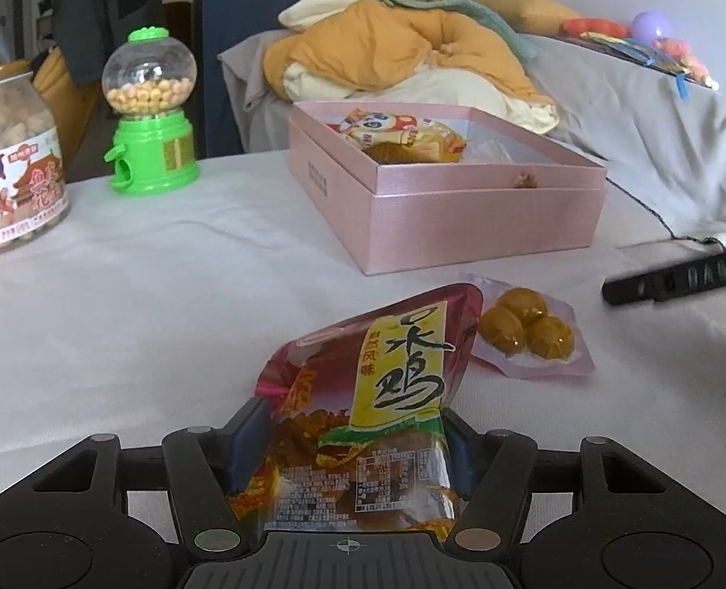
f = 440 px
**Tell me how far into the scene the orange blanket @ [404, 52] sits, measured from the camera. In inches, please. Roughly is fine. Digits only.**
37

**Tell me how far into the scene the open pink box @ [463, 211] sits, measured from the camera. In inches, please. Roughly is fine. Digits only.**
10

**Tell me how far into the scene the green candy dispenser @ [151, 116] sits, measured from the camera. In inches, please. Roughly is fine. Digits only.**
13

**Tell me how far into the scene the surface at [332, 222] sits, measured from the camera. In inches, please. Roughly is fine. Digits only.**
12

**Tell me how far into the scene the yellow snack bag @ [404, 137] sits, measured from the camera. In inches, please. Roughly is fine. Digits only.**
12

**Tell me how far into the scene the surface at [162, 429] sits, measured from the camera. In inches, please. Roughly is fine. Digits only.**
6

